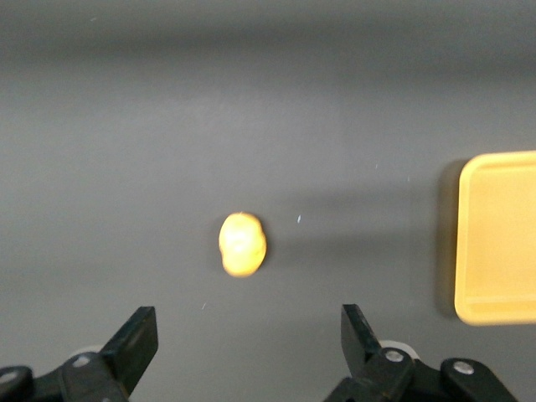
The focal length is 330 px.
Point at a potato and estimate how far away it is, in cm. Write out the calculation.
Position in the image: (242, 244)
Edge pixels: (237, 212), (249, 275)
Apparent span = √((249 - 237)² + (275 - 212)²) = 64 px
Real span ≈ 9.9 cm
Distance = focal length · real span / apparent span = 330 · 9.9 / 64 = 51.0 cm
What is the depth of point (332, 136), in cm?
49.0
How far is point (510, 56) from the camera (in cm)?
46.1
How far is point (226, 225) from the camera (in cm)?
49.2
